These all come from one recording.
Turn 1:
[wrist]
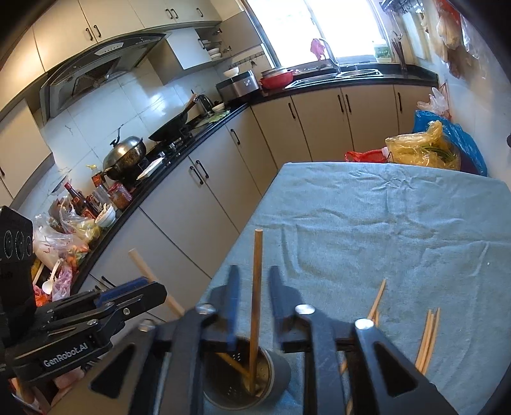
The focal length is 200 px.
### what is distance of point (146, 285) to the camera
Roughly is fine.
5 inches.

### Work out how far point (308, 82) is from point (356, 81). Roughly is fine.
16 inches.

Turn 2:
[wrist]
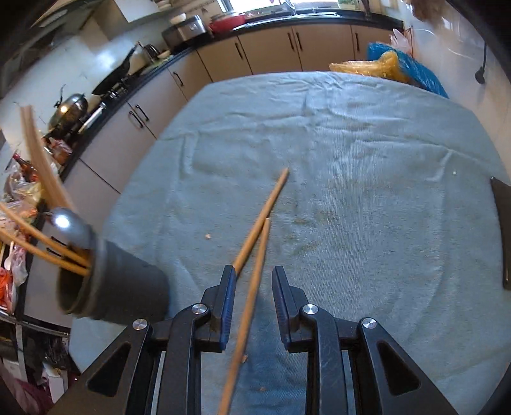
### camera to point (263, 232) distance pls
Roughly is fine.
7 inches.

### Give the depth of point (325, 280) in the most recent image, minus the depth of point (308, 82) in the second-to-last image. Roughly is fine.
-39 inches.

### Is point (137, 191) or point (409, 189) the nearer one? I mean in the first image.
Point (409, 189).

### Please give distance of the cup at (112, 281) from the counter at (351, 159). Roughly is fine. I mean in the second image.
10 inches.

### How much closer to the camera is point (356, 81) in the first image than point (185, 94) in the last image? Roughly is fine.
9 inches.

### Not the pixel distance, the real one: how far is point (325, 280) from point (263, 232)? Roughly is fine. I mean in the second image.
3 inches.

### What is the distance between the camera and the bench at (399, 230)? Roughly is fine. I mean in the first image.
10 inches.

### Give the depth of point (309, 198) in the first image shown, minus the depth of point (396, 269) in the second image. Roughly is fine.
11 inches.

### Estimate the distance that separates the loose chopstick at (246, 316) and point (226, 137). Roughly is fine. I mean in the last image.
9 inches.

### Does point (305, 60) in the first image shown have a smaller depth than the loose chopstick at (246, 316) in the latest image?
No.

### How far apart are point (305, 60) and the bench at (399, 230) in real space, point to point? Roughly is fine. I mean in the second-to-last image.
76 inches.

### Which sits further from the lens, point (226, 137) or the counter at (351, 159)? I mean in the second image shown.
Point (226, 137).

